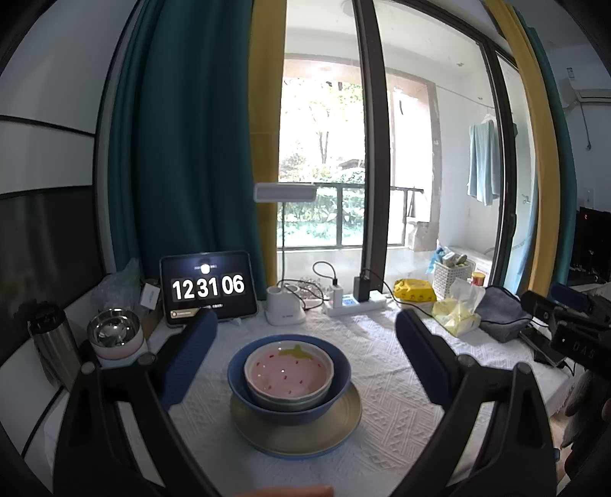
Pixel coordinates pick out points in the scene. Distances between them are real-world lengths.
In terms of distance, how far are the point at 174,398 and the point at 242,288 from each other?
541 millimetres

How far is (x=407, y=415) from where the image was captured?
0.28 meters

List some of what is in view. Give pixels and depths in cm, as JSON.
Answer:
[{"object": "tissue box", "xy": [456, 317], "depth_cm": 47.4}, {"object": "pink strawberry-pattern bowl", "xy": [287, 373], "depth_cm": 32.7}, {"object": "yellow packet", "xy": [414, 293], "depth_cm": 61.8}, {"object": "steel bowl", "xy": [114, 331], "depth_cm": 32.2}, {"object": "blue bowl", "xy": [339, 377], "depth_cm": 28.0}, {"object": "tan plate", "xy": [343, 423], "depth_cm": 25.8}]

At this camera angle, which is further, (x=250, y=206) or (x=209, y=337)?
(x=250, y=206)

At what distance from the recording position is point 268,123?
52.5cm

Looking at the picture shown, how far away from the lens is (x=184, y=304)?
516 millimetres

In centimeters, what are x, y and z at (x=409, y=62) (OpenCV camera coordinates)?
(116.1, -201.0, 177.1)

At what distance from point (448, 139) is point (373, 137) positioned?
79.94 inches

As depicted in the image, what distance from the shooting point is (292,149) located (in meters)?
1.72

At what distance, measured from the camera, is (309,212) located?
2.19 metres

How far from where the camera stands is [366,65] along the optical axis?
2.092 ft

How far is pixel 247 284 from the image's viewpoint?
0.60m

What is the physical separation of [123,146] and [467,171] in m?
2.89

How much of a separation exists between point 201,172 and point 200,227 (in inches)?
5.85

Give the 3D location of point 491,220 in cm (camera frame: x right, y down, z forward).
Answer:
(196.5, -27.7, 186.5)

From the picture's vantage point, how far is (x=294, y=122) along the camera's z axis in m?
1.68

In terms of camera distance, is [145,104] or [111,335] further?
[145,104]

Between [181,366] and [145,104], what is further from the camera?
[145,104]
